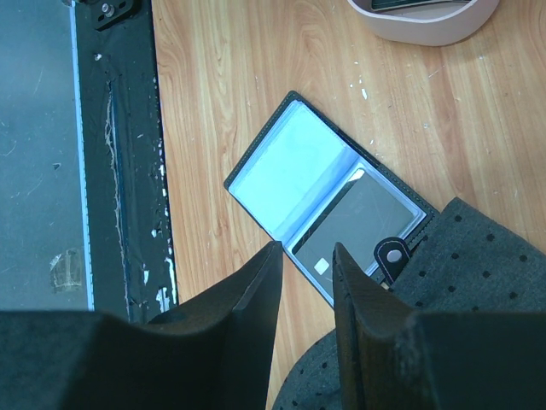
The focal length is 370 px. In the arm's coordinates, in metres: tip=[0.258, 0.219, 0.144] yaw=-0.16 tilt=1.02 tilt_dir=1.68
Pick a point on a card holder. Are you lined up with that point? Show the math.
Card holder: pixel (323, 196)
Where the gripper would land if lowered straight down: (378, 246)
Error right in the image: about -0.042 m
Error up in the image: about 0.037 m
Image right, in the arm's axes = (cos(yaw), sin(yaw)) = (cos(-0.16), sin(-0.16)) = (0.987, -0.159)
Image up, in the arm's axes = (-sin(yaw), cos(yaw)) = (0.159, 0.987)
Move = error right * image right + error up * image up = -0.042 * (0.987, -0.159) + 0.037 * (0.159, 0.987) = (-0.036, 0.043) m
Goal = tip + move = (0.258, 0.219) + (-0.036, 0.043) = (0.222, 0.262) m
Length of the move = sqrt((-0.036)^2 + 0.043^2) = 0.056 m
Lined up (within 0.02 m)? 0.056 >= 0.02, so no
